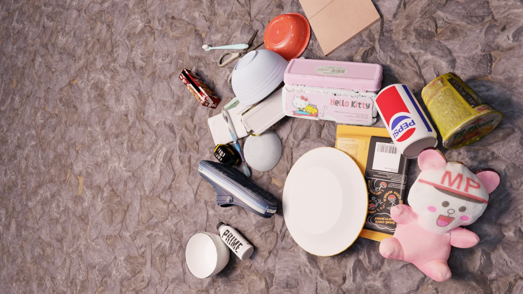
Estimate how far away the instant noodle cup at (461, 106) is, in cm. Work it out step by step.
Opposite edges: (447, 72), (477, 140)
Real span ≈ 12.9 cm
Apparent span = sqrt((477 - 447)^2 + (140 - 72)^2) = 74 px
Focal length ≈ 370 px
Distance from the camera = focal length * real span / apparent span = 370 * 12.9 / 74 = 64.5 cm
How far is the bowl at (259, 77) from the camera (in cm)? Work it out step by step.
Opposite edges: (284, 59), (240, 103)
Real span ≈ 14.8 cm
Apparent span = sqrt((284 - 240)^2 + (103 - 59)^2) = 62 px
Distance from the camera = focal length * real span / apparent span = 370 * 14.8 / 62 = 88.3 cm
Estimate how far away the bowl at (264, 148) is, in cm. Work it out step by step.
Opposite edges: (265, 131), (265, 171)
Real span ≈ 9.9 cm
Apparent span = 171 - 131 = 40 px
Distance from the camera = focal length * real span / apparent span = 370 * 9.9 / 40 = 91.6 cm
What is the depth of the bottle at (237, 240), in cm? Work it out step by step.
Opposite edges: (218, 223), (250, 256)
Real span ≈ 11.6 cm
Apparent span = sqrt((250 - 218)^2 + (256 - 223)^2) = 46 px
Distance from the camera = focal length * real span / apparent span = 370 * 11.6 / 46 = 93.3 cm
